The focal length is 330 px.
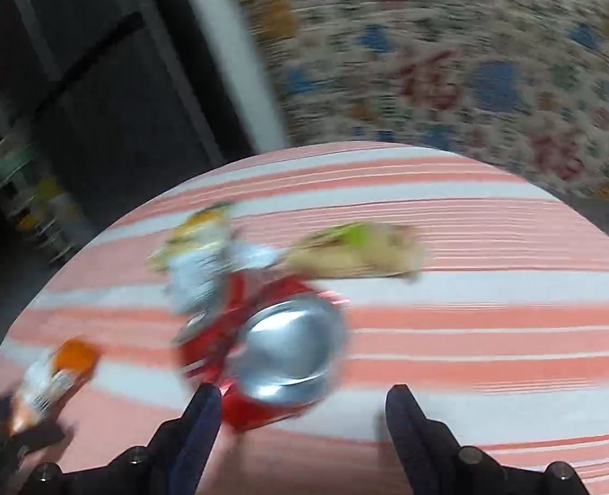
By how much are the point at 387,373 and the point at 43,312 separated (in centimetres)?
44.7

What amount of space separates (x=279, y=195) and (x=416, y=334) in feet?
0.73

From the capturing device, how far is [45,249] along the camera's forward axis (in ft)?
5.24

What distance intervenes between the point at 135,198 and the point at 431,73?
0.84 metres

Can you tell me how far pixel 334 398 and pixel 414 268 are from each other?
0.11 meters

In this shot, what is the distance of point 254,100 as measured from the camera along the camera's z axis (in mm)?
615

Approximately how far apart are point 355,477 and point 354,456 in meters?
0.01

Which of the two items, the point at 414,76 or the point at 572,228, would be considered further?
the point at 414,76

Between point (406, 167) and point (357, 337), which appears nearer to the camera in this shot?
point (357, 337)

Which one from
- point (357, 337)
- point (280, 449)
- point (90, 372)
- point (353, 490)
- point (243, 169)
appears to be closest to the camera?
point (353, 490)

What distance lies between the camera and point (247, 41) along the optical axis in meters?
0.55

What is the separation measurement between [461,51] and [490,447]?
54.8 centimetres

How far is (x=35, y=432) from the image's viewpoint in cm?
16.1

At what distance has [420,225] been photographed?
0.26 m

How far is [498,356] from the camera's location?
158mm

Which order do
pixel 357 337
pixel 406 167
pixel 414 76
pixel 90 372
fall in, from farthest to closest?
pixel 414 76
pixel 406 167
pixel 90 372
pixel 357 337

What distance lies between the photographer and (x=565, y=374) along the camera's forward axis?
13.5 cm

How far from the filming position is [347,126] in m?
0.62

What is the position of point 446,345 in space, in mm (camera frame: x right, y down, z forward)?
(83, 54, 175)

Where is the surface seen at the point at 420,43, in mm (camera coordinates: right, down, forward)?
(188, -344, 454)

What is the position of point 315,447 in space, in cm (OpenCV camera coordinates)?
(0.6, 10.2, 15.0)

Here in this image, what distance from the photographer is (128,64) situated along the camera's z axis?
0.60 meters
